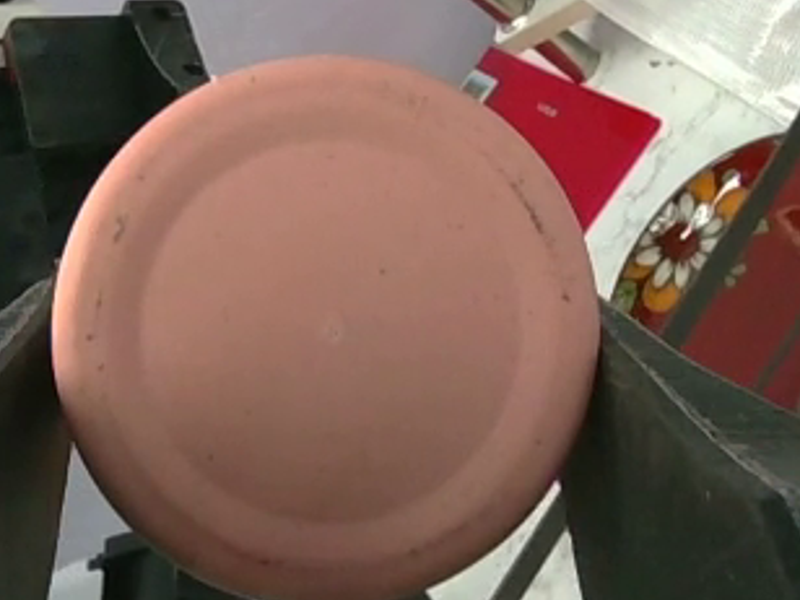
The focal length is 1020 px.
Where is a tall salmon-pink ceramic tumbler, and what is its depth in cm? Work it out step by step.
Position in the image: (328, 294)
Edges: (133, 138), (519, 524)
Size in pixels = sqrt((519 - 133)^2 + (524 - 138)^2) = 546 px
Real size ≈ 5.9 cm
Distance from the camera = focal length * real size / size in pixels = 1020 * 5.9 / 546 = 11.0 cm
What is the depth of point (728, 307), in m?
0.46
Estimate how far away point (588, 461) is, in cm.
11.9
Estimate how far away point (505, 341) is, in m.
0.11
